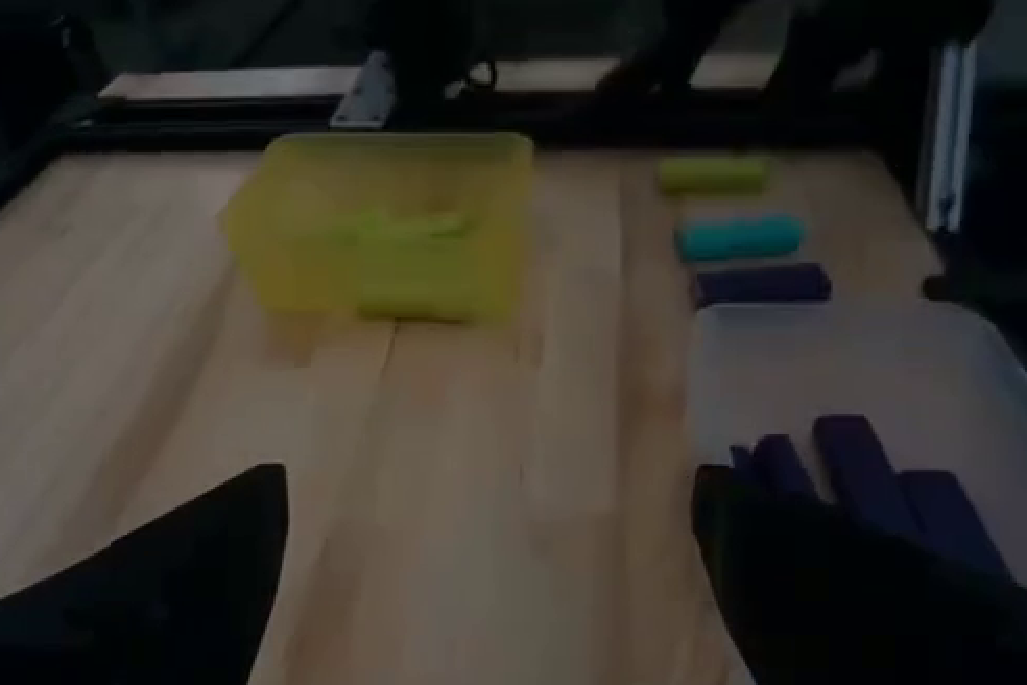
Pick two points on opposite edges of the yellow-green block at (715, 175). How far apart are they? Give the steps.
Real size ≈ 7.6 cm
Edges: (658, 175), (767, 175)
Size in the image = 767 - 658 = 109 px
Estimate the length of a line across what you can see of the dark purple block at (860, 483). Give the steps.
Real size ≈ 2.8 cm
Edges: (837, 495), (893, 467)
Size in the image = √((893 - 837)² + (495 - 467)²) = 63 px
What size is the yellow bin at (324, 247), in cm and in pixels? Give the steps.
Real size ≈ 18.6 cm
Edges: (224, 226), (527, 226)
Size in the image = 527 - 224 = 303 px
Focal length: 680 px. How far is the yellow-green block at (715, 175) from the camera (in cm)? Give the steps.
Distance = focal length × real size / size in the image = 680 × 7.6 / 109 = 47.4 cm
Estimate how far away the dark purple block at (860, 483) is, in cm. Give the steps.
Distance = focal length × real size / size in the image = 680 × 2.8 / 63 = 30.2 cm
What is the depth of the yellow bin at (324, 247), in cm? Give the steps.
Distance = focal length × real size / size in the image = 680 × 18.6 / 303 = 41.7 cm
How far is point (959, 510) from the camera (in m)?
0.283
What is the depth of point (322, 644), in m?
0.289
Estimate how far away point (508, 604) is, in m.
0.293
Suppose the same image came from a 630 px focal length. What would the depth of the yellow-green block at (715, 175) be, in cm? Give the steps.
Distance = focal length × real size / size in the image = 630 × 7.6 / 109 = 43.9 cm
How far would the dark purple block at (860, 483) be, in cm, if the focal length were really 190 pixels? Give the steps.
Distance = focal length × real size / size in the image = 190 × 2.8 / 63 = 8.4 cm
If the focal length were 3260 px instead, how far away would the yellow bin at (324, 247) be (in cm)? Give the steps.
Distance = focal length × real size / size in the image = 3260 × 18.6 / 303 = 200.1 cm
